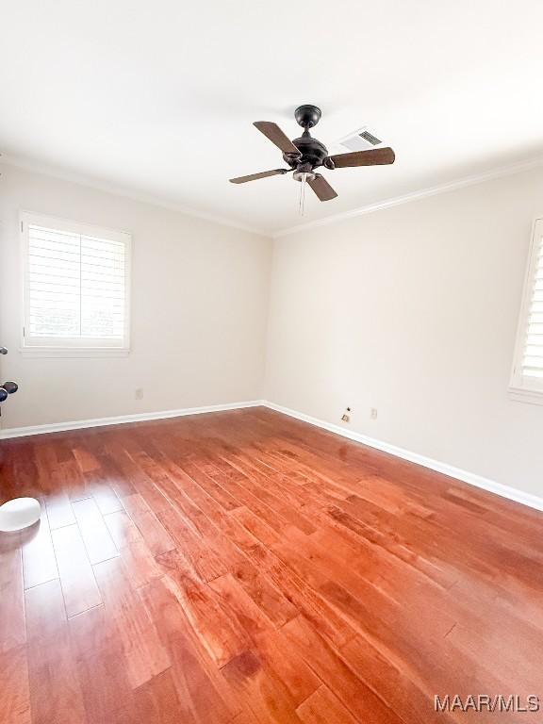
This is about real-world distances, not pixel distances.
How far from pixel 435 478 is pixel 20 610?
2969mm

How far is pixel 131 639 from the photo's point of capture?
1.27 metres

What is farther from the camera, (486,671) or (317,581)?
(317,581)

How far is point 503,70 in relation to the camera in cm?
166

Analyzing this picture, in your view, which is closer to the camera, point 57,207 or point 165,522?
point 165,522

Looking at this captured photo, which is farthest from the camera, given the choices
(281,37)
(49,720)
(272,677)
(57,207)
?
(57,207)

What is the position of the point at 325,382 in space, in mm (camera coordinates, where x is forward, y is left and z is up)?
(4188, -697, -261)

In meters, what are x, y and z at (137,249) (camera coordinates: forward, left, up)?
(3.73, 1.54, 1.29)

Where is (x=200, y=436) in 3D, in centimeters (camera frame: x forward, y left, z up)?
(361, 79, -82)

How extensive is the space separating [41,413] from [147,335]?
1345 millimetres

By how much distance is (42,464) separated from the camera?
2.69 metres

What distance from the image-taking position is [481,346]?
281cm

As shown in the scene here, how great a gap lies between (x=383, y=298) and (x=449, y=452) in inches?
66.3

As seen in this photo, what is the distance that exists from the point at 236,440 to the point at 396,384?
1819 millimetres

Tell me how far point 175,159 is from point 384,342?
8.75 feet

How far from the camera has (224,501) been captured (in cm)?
232

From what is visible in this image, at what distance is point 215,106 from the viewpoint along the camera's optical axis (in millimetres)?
2070

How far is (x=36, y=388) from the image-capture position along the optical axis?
3.30 meters

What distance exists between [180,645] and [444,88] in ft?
9.78

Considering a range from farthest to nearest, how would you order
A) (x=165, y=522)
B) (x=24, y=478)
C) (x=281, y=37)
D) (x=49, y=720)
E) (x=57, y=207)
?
(x=57, y=207), (x=24, y=478), (x=165, y=522), (x=281, y=37), (x=49, y=720)

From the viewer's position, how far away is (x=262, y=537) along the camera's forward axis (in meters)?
1.95

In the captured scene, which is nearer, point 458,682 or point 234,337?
point 458,682

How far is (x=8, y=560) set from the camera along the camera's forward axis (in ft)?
5.41
